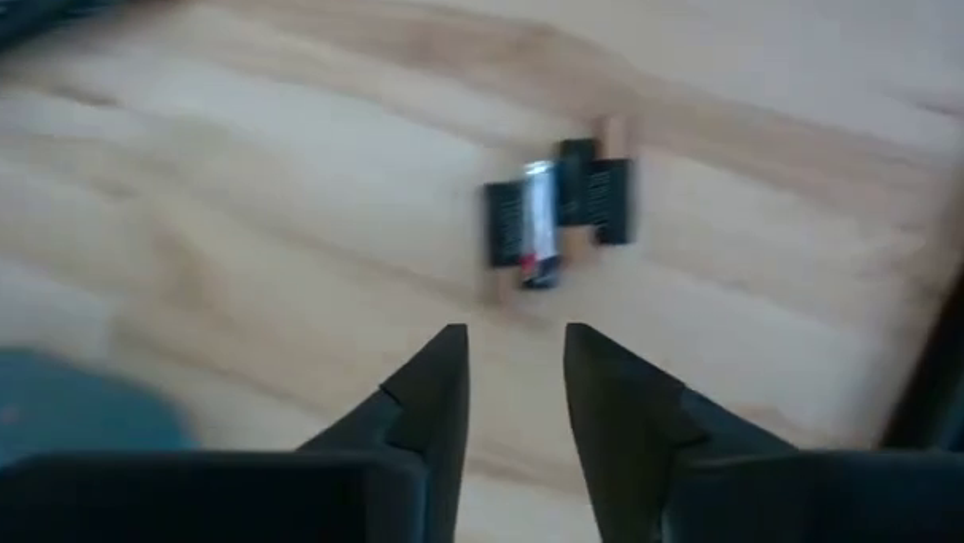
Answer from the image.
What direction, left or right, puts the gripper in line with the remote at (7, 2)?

left

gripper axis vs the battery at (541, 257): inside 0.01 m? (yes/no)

no

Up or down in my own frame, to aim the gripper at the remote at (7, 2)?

up

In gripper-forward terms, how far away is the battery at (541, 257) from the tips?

0.091 m

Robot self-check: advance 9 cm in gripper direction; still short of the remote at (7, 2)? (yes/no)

yes

